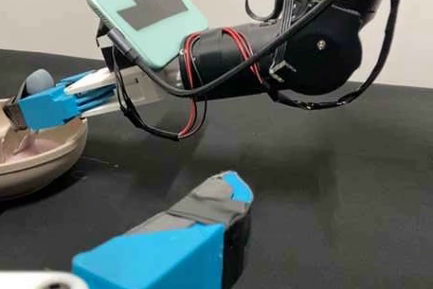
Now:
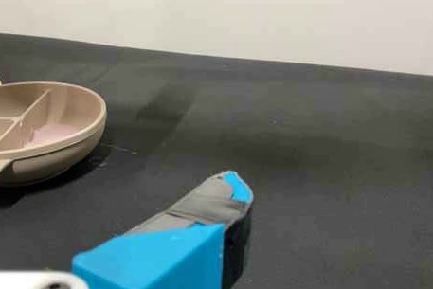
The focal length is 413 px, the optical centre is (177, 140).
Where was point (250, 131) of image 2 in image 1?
[229, 143]
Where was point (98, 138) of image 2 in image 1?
[79, 152]
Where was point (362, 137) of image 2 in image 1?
[336, 148]
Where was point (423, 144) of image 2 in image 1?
[393, 154]
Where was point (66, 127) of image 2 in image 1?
[48, 142]
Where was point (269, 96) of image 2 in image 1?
[248, 109]
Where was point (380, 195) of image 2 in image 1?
[352, 204]
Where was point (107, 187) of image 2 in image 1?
[89, 200]
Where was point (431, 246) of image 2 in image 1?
[399, 252]
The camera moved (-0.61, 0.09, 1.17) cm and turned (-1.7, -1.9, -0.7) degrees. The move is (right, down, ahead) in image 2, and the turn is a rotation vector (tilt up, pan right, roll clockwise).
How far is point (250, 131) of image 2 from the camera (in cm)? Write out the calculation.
Match in image 1: (229, 143)
Lens distortion: small
Corrected for the turn = (229, 143) rotated by (1.7, 1.9, 0.7) degrees = (243, 131)
Shift in x = 243 - 250 = -7 px, too small to triangulate
Depth ≈ 48.5 cm
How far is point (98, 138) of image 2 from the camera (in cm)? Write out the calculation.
Match in image 1: (79, 152)
Lens distortion: small
Corrected for the turn = (79, 152) rotated by (1.7, 1.9, 0.7) degrees = (93, 139)
Shift in x = 93 - 98 = -5 px, too small to triangulate
Depth ≈ 42.2 cm
